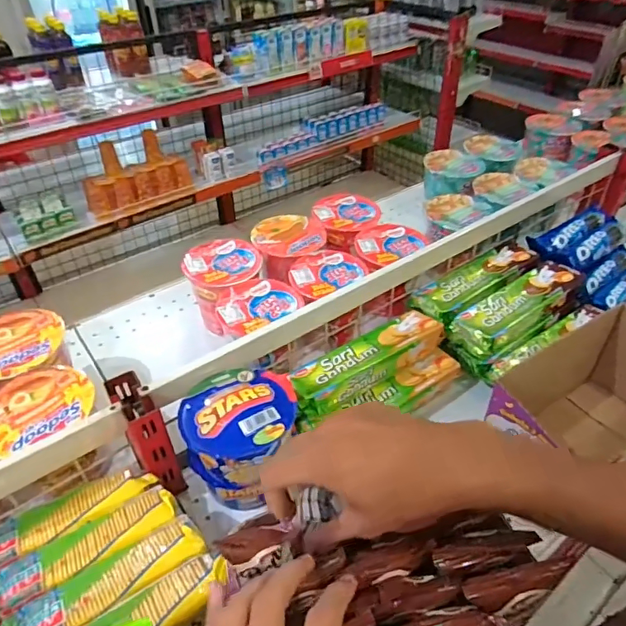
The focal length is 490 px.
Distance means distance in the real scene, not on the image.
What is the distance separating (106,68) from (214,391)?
62.59 inches

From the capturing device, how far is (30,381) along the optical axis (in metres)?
0.50

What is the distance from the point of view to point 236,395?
1.557 feet

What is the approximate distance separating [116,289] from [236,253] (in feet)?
5.20

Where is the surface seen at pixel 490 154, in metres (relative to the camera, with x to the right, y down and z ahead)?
(0.332, -0.297, 0.910)

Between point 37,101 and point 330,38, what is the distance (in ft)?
3.37

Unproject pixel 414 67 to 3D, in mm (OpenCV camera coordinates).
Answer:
(447, -1085, 2153)

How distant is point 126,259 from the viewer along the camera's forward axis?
2042 millimetres

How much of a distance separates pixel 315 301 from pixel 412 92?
216.0 centimetres

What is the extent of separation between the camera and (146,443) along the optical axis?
1.517 feet

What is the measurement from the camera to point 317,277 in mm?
629

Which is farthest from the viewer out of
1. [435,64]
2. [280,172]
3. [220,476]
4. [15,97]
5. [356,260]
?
[435,64]

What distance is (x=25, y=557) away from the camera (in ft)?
1.36

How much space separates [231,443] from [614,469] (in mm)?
294

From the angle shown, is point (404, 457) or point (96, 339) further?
point (96, 339)

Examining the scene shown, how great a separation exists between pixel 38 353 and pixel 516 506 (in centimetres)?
49.6

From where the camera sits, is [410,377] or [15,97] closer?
[410,377]

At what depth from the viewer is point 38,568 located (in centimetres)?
40.5

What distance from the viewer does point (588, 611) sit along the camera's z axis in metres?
1.28

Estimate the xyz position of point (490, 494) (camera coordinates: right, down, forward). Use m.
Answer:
(0.098, 0.100, 0.270)

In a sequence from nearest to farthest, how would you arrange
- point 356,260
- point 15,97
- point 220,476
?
point 220,476, point 356,260, point 15,97

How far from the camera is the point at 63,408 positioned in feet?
1.57

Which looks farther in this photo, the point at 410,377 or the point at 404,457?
the point at 410,377
